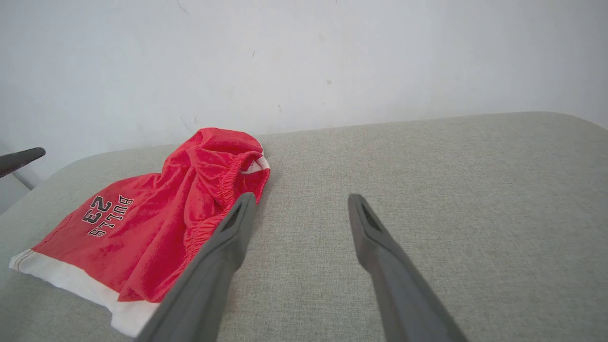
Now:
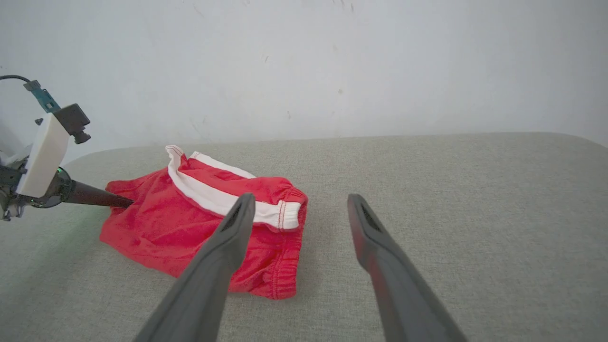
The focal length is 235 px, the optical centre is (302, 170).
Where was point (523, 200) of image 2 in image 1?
[510, 175]
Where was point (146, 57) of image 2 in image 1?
[132, 58]
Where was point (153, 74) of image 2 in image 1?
[140, 75]
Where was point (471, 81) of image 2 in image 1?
[458, 65]
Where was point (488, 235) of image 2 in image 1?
[476, 210]
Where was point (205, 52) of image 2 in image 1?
[192, 49]
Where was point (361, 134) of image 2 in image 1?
[352, 124]
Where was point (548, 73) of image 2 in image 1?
[533, 53]
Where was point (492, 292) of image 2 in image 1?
[482, 264]
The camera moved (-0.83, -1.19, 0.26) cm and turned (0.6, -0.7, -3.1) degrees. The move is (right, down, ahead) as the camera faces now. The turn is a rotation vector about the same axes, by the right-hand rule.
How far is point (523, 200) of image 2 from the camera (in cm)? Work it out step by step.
Same point in image 1: (510, 175)
Lens distortion: too large to triangulate
Depth by eye: about 26.0 cm
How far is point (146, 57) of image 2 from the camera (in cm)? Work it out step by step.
Same point in image 1: (132, 58)
Lens distortion: small
Without the rotation = (132, 58) rotated by (-0.6, 0.7, 3.1) degrees = (143, 53)
Parallax in y = 53 - 57 = -4 px, too small to triangulate
Depth by eye: about 52.8 cm
